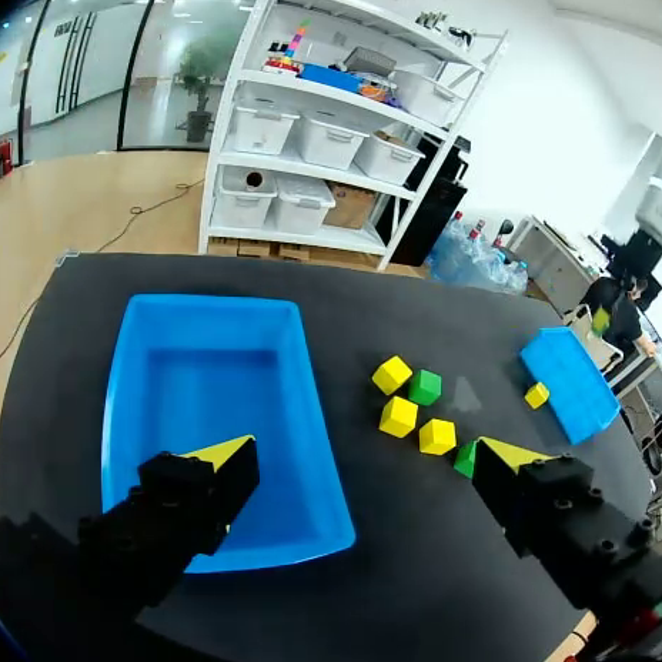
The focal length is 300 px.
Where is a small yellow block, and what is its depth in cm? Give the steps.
Location: (390, 375)
Edge pixels: (378, 387), (403, 363)
Apparent span = √((403 - 378)² + (387 - 363)²) = 35 px
Real span ≈ 4.0 cm
Distance = focal length · real span / apparent span = 300 · 4.0 / 35 = 34.3 cm
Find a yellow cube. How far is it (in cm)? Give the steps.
Location: (400, 414)
Edge pixels: (394, 434), (405, 400)
Apparent span = √((405 - 394)² + (434 - 400)²) = 36 px
Real span ≈ 3.9 cm
Distance = focal length · real span / apparent span = 300 · 3.9 / 36 = 32.5 cm
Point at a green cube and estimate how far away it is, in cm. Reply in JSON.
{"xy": [425, 388], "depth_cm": 34.6}
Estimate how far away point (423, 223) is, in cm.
181.3
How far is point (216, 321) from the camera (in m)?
0.267
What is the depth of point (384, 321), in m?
0.439
